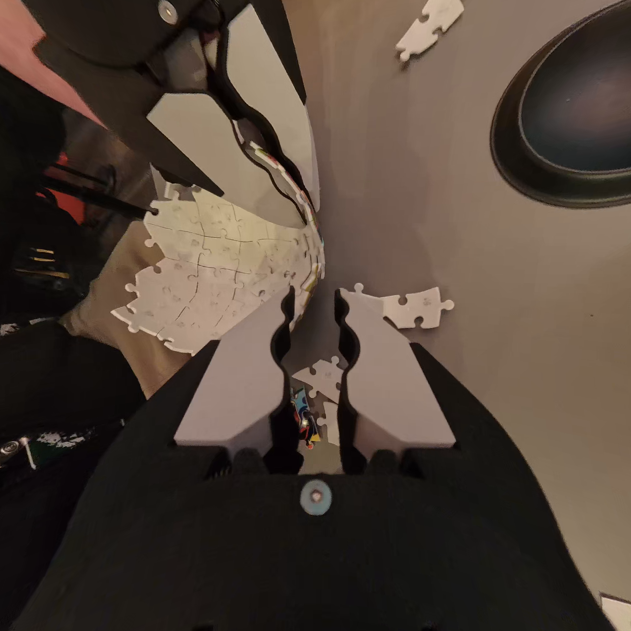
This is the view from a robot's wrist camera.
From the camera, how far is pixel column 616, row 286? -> Roughly 12.1 centimeters
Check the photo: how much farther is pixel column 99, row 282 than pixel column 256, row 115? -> Roughly 22.2 centimeters
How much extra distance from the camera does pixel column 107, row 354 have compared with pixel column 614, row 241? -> Roughly 19.3 centimeters
